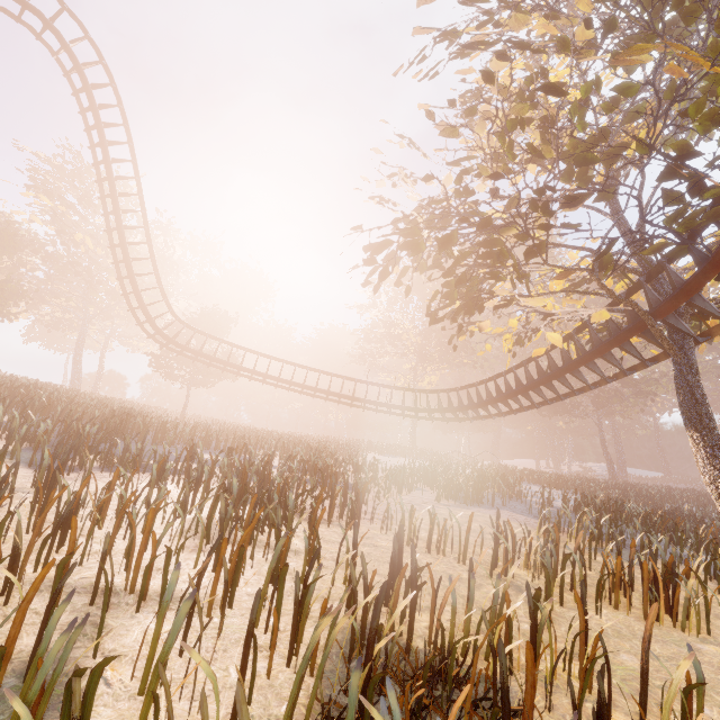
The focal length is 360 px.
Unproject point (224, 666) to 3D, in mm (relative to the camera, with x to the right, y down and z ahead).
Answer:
(-1355, 3064, 3598)

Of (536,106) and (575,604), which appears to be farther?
(536,106)

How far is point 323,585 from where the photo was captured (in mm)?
5688

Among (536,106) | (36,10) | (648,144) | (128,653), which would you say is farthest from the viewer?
(36,10)

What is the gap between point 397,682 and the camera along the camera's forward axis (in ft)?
11.6

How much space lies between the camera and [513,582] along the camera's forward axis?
7.23 m

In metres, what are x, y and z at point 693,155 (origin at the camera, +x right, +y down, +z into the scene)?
(6.10, -3.73, 6.58)

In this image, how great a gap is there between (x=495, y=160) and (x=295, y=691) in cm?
1243

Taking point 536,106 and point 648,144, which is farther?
point 536,106

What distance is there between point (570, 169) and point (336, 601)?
37.0 ft

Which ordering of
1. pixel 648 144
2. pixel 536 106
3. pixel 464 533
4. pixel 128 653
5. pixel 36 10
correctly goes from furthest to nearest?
pixel 36 10 > pixel 464 533 > pixel 536 106 > pixel 648 144 > pixel 128 653

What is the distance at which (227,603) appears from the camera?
4602mm

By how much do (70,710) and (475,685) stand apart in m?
3.44

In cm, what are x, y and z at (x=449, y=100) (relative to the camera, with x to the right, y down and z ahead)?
(220, -639, 887)

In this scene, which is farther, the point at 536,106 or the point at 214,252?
the point at 214,252

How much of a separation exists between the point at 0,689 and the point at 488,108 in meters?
16.0

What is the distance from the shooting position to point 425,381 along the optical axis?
51250 millimetres

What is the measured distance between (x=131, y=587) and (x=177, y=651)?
1351 millimetres

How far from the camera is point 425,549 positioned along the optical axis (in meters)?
8.34

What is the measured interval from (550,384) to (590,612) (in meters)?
10.7

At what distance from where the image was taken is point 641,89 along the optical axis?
11391 mm

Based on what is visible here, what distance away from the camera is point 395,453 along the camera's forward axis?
38.5 metres

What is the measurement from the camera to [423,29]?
8.51 metres
